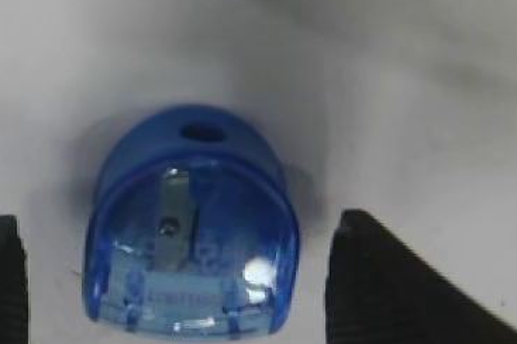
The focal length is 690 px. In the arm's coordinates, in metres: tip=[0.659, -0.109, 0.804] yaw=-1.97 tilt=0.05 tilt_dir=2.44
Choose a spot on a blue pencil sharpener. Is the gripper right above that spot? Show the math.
Blue pencil sharpener: at (192, 255)
Spot straight below the gripper: (173, 232)
Offset right in the picture: about 0.003 m
Offset up in the picture: about -0.001 m
Picture right, in the arm's axes = (cos(yaw), sin(yaw)) = (cos(-1.97), sin(-1.97)) = (-0.389, -0.921)
Picture up, in the arm's axes = (-sin(yaw), cos(yaw)) = (0.921, -0.389)
Move = offset right * picture right + offset up * picture up = 0.003 * (-0.389, -0.921) + (-0.001) * (0.921, -0.389) = (-0.002, -0.002) m
New position = tip + move = (0.659, -0.109) + (-0.002, -0.002) = (0.657, -0.111) m
Distance to move = sqrt((-0.002)^2 + (-0.002)^2) = 0.003 m
Lined up (within 0.02 m)? 0.003 < 0.02, so yes
